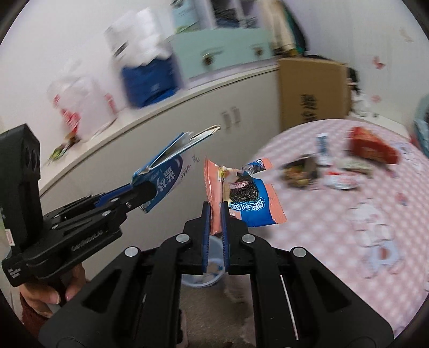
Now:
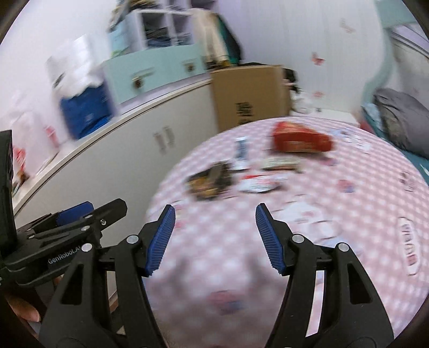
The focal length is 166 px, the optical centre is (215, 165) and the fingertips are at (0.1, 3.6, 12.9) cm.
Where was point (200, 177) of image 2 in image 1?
[294, 166]
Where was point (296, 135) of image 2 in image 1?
[371, 143]
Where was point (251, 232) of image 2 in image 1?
[335, 224]
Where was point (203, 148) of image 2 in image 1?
[285, 137]
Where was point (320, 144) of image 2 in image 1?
[387, 156]
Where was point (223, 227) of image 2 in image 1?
[312, 216]
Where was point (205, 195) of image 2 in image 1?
[297, 183]
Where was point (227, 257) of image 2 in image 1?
[315, 243]
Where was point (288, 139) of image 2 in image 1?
[365, 145]
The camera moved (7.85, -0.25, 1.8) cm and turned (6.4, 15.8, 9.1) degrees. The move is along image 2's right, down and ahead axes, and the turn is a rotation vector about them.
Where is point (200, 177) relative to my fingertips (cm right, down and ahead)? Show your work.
Match in image 1: (294, 166)
Lens distortion: too large to triangulate
Depth ≈ 24.7 cm
Right of the camera = (x - centre x) * depth / focal length = (200 - 215) * 24.7 / 166 = -2.2 cm
Down from the camera = (y - centre y) * depth / focal length = (177 - 165) * 24.7 / 166 = 1.8 cm
Offset = (right, down, depth) - fingertips = (-2.2, 1.8, 24.7) - (0.1, 3.6, 12.9) = (-2.3, -1.8, 11.8) cm
If I closed now, would that point be between the fingertips? no
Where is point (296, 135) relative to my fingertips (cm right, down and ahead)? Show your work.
Match in image 1: (371, 143)
Lens distortion: too large to triangulate
Depth ≈ 25.8 cm
Right of the camera ≈ 13.9 cm
Down from the camera ≈ -5.1 cm
Offset = (right, down, depth) - fingertips = (13.9, -5.1, 25.8) - (0.1, 3.6, 12.9) = (13.8, -8.7, 12.9) cm
If I closed now, would that point be between the fingertips? no
